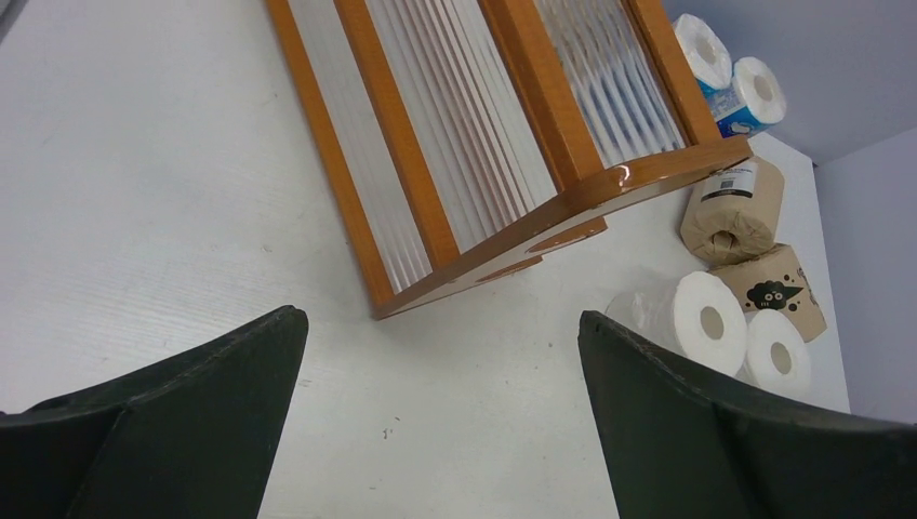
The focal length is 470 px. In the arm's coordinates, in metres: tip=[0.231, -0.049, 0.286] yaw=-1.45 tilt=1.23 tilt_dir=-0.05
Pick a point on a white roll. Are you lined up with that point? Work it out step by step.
White roll: at (682, 313)
Where the gripper would land if lowered vertically: (302, 376)
Offset right in the image: about 0.344 m
Offset up in the image: about 0.070 m
Image right, in the arm's axes = (cos(yaw), sin(yaw)) = (cos(-1.45), sin(-1.45)) = (0.121, -0.993)
Image up, in the arm's axes = (-sin(yaw), cos(yaw)) = (0.993, 0.121)
Move = offset right * image right + offset up * image up = 0.344 * (0.121, -0.993) + 0.070 * (0.993, 0.121) = (0.111, -0.333) m
Target = tip + move = (0.231, -0.049) + (0.111, -0.333) = (0.342, -0.382) m
Distance to move = sqrt(0.111^2 + (-0.333)^2) = 0.351 m
Lined up (within 0.02 m)? 0.351 >= 0.02, so no
